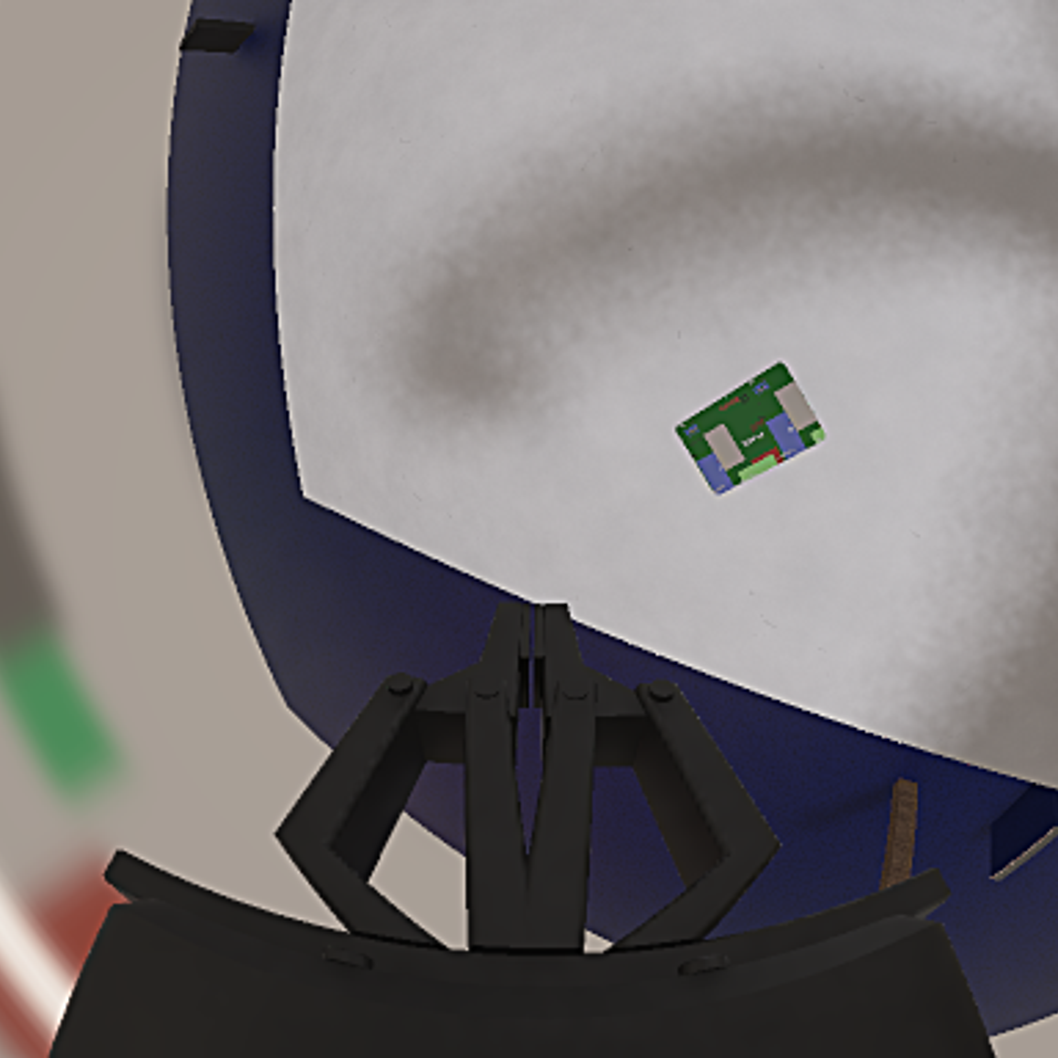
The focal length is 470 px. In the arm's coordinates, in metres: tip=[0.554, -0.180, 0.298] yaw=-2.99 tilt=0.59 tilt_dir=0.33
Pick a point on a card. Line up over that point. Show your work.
Card: at (750, 431)
Going straight down, the gripper lands at: (737, 424)
Offset right in the image ~ 0.010 m
Offset up in the image ~ -0.002 m
Image right, in the arm's axes = (cos(yaw), sin(yaw)) = (cos(-2.99), sin(-2.99)) = (-0.989, -0.151)
Image up, in the arm's axes = (-sin(yaw), cos(yaw)) = (0.151, -0.989)
Move = offset right * image right + offset up * image up = 0.010 * (-0.989, -0.151) + (-0.002) * (0.151, -0.989) = (-0.010, 0.000) m
Target = tip + move = (0.554, -0.180) + (-0.010, 0.000) = (0.544, -0.180) m
Length of the move = sqrt((-0.010)**2 + 0.000**2) = 0.010 m
Lined up before the move (within 0.02 m)? 0.010 < 0.02, so yes
